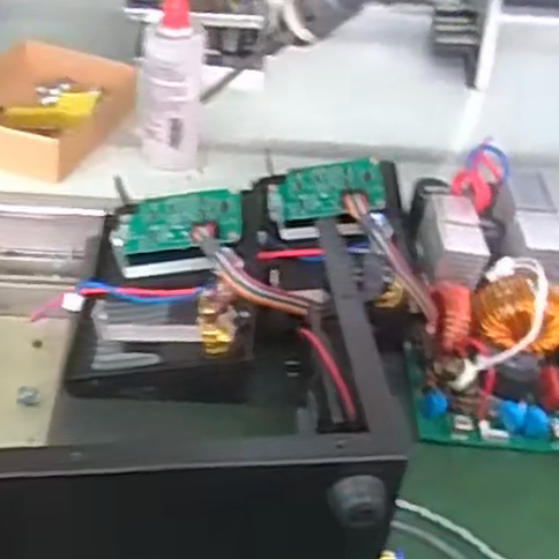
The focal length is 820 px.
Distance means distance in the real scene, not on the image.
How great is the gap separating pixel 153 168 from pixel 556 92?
0.546 m

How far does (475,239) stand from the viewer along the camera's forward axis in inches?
23.39

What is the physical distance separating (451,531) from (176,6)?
47.0 centimetres

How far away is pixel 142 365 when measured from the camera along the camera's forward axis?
544mm

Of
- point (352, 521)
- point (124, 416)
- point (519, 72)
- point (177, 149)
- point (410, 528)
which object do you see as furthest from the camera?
point (519, 72)

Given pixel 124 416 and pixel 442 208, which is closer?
pixel 124 416

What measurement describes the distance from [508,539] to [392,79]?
0.617 metres

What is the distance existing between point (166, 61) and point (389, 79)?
36.5 centimetres

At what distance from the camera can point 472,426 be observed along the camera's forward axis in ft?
1.772

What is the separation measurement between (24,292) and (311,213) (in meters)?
0.256

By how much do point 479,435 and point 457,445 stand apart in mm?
15

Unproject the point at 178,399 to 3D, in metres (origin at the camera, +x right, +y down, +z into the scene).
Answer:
(-0.067, 0.079, 0.539)

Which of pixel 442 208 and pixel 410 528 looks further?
pixel 442 208

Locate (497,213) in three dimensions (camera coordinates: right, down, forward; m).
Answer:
(0.171, -0.052, 0.656)

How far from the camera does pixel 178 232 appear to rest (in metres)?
0.632

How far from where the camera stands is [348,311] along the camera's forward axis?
438mm

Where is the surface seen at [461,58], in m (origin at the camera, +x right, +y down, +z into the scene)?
(0.217, -0.264, 0.991)

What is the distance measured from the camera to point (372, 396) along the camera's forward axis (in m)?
0.389

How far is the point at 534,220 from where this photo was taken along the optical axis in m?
0.617

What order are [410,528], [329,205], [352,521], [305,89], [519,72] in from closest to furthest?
1. [352,521]
2. [410,528]
3. [329,205]
4. [305,89]
5. [519,72]

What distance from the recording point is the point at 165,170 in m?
0.752

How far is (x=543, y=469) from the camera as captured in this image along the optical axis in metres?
0.541

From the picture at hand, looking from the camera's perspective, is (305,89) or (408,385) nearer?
(408,385)
